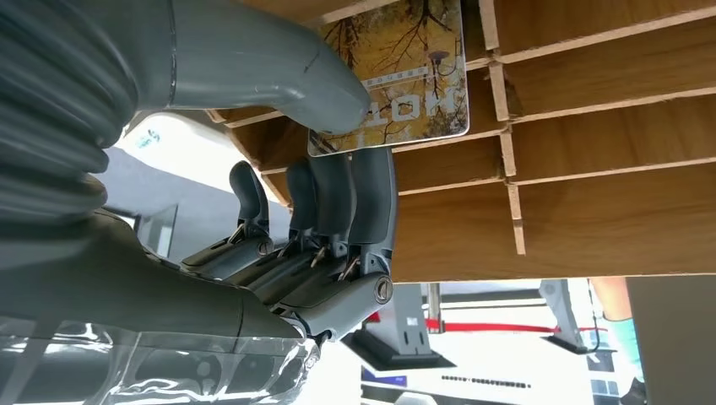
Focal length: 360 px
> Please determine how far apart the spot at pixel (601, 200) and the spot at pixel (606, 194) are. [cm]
0.4 cm
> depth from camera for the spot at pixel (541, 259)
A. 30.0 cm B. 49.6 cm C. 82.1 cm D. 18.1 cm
D
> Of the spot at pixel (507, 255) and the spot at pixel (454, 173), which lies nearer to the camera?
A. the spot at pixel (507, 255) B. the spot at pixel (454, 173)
B
